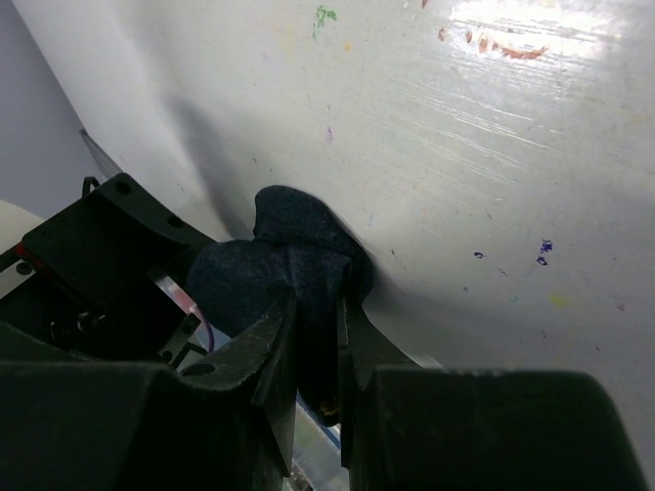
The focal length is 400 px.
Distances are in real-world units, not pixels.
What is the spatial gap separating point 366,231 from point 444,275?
2.9 centimetres

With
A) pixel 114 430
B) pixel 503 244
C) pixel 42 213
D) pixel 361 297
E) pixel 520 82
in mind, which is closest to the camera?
pixel 114 430

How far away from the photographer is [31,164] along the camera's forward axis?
59.3 centimetres

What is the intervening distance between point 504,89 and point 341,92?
4.3 cm

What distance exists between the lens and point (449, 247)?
0.317 feet

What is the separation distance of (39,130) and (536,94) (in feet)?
2.327

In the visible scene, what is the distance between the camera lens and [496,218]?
0.266 feet

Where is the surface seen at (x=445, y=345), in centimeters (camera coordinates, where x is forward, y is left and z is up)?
(12.3, -3.4, -3.1)

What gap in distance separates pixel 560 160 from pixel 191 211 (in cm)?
27.7

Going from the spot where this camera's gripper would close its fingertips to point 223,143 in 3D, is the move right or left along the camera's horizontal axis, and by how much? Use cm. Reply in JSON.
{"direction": "left", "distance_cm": 4.4}

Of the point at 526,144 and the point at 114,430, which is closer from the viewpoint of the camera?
the point at 114,430

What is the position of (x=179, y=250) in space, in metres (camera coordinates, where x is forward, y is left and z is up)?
(0.206, 0.080, -0.003)

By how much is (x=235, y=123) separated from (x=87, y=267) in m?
0.111

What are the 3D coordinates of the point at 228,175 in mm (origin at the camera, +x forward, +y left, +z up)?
(193, 51, 33)

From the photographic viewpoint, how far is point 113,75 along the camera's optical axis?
27.0cm

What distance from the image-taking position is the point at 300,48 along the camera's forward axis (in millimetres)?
101

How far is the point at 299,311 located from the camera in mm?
124

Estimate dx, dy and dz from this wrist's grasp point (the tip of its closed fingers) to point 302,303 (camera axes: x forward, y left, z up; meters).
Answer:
(-0.021, 0.005, -0.001)

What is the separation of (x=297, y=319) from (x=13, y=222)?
0.541 ft

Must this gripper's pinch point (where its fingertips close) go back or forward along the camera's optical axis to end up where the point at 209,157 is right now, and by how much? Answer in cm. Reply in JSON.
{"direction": "forward", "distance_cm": 5.2}

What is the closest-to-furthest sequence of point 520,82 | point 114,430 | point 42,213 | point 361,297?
point 114,430 → point 520,82 → point 361,297 → point 42,213

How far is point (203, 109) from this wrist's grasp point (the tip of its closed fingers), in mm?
97

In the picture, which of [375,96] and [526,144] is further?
[375,96]

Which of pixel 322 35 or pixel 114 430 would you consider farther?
pixel 322 35

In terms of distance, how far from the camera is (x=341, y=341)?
9.2 centimetres

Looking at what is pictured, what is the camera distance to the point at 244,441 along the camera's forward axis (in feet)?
0.191

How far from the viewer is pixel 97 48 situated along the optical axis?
0.265m
